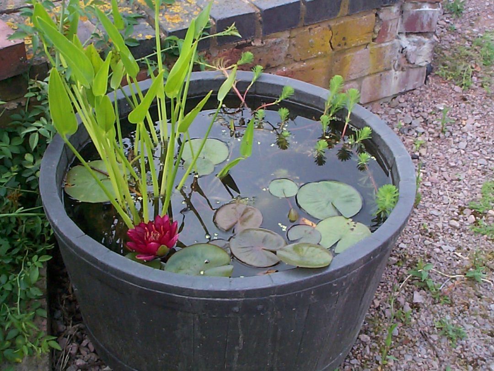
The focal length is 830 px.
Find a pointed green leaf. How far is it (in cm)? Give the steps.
Pixel: (180, 65)
Endpoints: (169, 97), (195, 21)
Span in the image = sqrt((195 - 169)^2 + (97 - 21)^2) = 80 px
Actual span: about 15.1 cm
Depth = focal length * actual span / span in the image = 830 * 15.1 / 80 = 156.7 cm
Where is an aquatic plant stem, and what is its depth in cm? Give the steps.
Pixel: (101, 185)
Endpoints: (62, 136), (133, 227)
Span in the image = sqrt((133 - 62)^2 + (227 - 136)^2) = 115 px
Actual span: about 22.7 cm
Depth = focal length * actual span / span in the image = 830 * 22.7 / 115 = 163.8 cm
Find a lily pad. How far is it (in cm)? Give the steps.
Pixel: (201, 261)
Endpoints: (168, 260), (229, 261)
Span in the image = sqrt((229 - 168)^2 + (261 - 260)^2) = 61 px
Actual span: about 12.4 cm
Depth = focal length * actual span / span in the image = 830 * 12.4 / 61 = 168.7 cm
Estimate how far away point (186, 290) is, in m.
1.534
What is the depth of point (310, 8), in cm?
226.6
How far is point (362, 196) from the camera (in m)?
1.826
